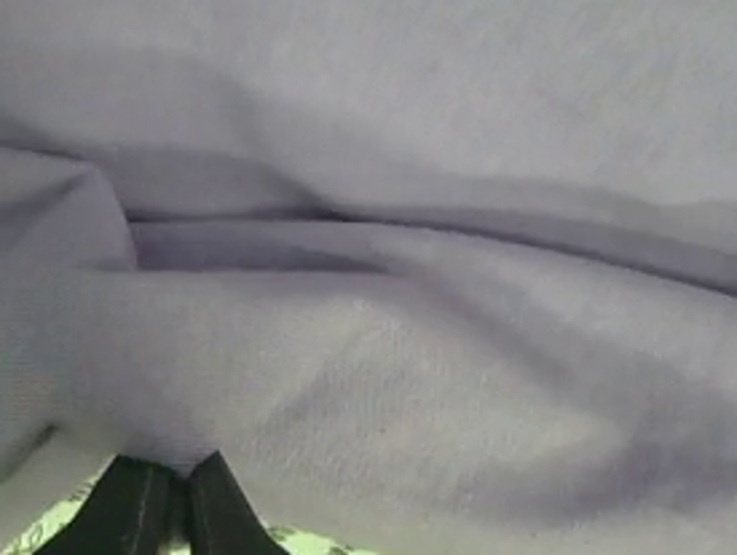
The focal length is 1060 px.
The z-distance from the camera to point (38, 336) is 5.8 inches.
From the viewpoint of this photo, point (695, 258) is 7.8 inches away.
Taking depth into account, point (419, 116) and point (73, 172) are 2.0 inches apart.
